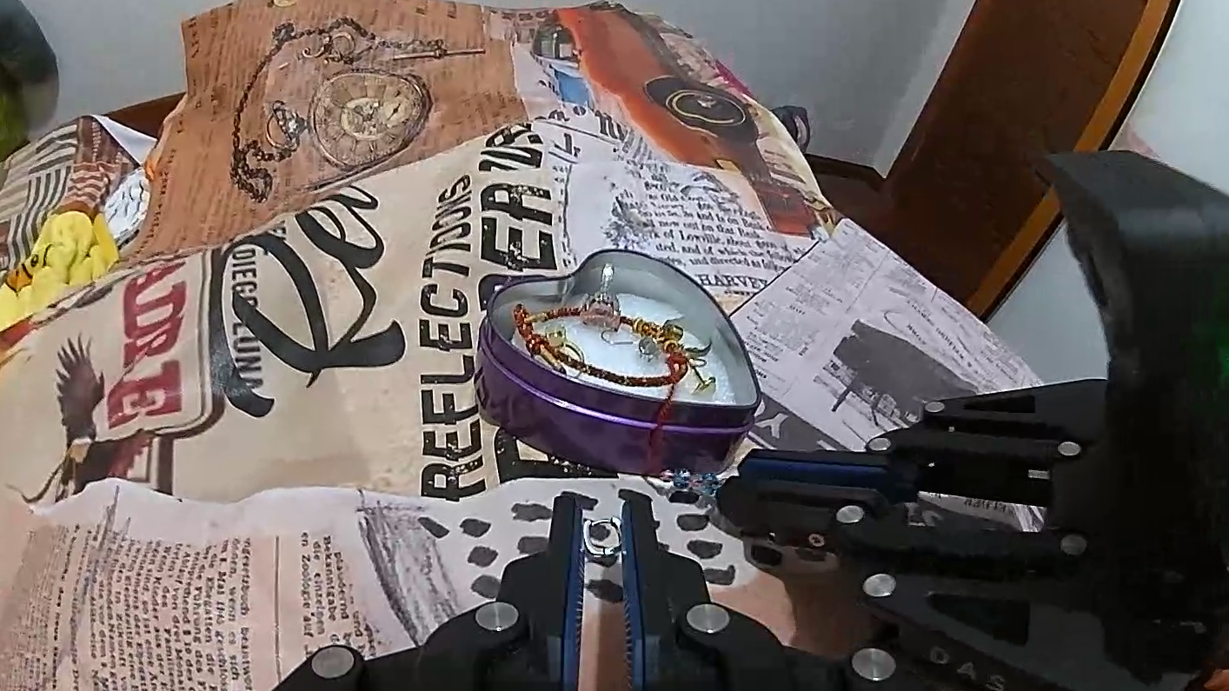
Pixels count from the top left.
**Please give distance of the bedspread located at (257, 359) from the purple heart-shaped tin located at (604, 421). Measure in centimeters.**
15.8

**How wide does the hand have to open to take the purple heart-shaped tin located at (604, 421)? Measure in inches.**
3.9

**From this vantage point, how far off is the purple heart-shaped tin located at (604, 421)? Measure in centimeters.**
16.9

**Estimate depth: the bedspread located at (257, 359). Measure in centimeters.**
20.0

